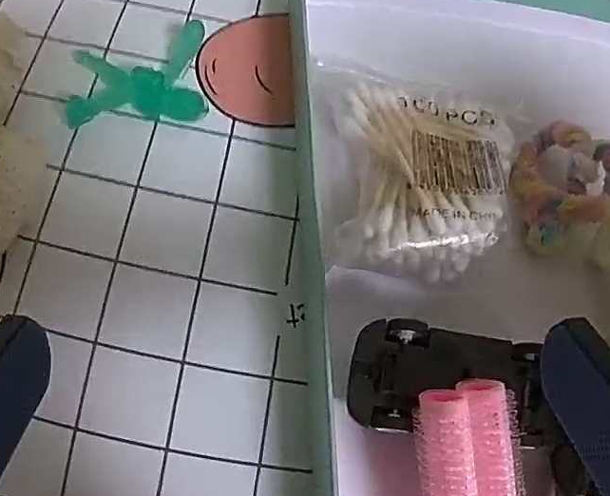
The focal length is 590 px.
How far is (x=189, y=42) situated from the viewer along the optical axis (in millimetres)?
229

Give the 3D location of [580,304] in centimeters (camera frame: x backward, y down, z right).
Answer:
(-21.7, 2.6, 11.0)

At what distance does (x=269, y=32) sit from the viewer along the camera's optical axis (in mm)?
240

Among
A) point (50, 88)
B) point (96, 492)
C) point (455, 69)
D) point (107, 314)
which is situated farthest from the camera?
point (455, 69)

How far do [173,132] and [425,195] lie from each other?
0.096m

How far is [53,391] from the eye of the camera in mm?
169

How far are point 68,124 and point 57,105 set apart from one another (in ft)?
0.034

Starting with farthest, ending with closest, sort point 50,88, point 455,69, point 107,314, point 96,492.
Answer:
1. point 455,69
2. point 50,88
3. point 107,314
4. point 96,492

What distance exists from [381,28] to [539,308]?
139mm

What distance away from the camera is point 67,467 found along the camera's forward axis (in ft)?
0.530

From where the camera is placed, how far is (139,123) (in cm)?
21.0

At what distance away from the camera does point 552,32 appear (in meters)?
0.273

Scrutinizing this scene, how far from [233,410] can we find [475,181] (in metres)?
0.109

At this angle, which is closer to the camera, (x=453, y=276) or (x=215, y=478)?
(x=215, y=478)

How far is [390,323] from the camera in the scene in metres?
0.172

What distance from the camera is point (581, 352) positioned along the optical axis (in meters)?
0.095

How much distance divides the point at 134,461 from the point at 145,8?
0.182 metres

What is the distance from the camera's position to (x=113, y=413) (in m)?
0.171

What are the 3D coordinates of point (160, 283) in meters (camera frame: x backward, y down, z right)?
(-0.190, 0.013, -0.048)

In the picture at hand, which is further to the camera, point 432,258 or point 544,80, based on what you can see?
point 544,80

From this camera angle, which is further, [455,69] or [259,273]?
[455,69]

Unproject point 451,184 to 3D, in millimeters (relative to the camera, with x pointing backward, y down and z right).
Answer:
(-188, -20, 48)

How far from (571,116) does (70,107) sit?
22.4cm
